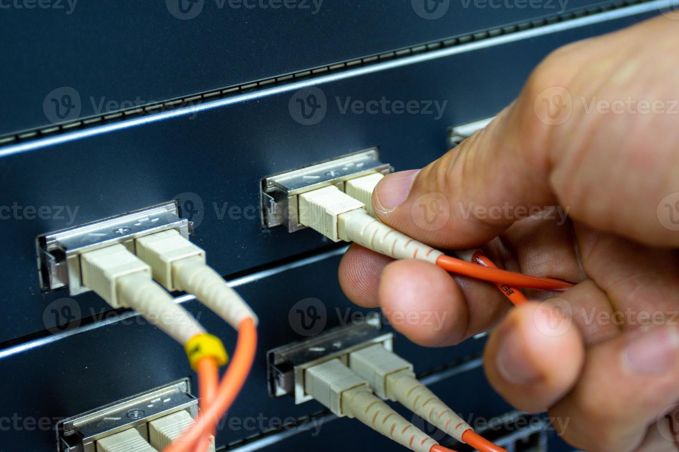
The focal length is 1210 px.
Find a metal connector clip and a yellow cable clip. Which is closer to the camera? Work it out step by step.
Metal connector clip: at (96, 238), depth ~ 26.4 cm
Yellow cable clip: at (205, 349), depth ~ 22.4 cm
Depths: 22.4 < 26.4
Answer: yellow cable clip
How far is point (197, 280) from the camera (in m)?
0.249
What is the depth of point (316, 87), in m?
0.290
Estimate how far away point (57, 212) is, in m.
0.262
